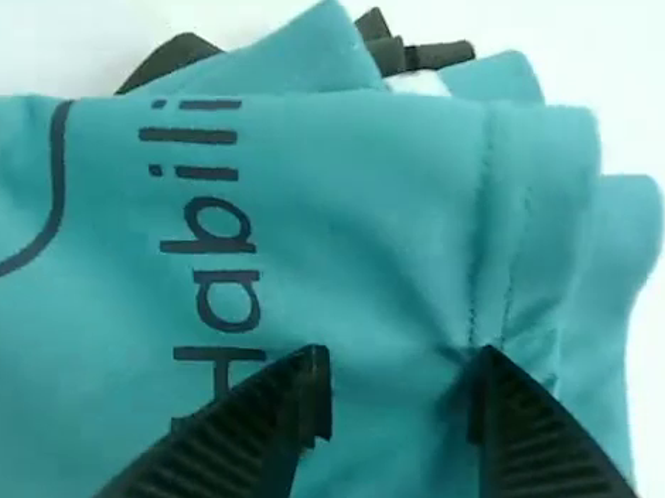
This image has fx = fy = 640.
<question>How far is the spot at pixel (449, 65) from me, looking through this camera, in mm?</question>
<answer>The camera is 185 mm from the spot at pixel (449, 65).</answer>
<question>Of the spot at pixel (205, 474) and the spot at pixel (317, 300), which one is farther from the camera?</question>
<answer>It's the spot at pixel (317, 300).</answer>
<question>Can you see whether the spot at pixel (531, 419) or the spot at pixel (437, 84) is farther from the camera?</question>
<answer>The spot at pixel (437, 84) is the more distant one.</answer>
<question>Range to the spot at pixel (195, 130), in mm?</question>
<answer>Roughly 137 mm.</answer>
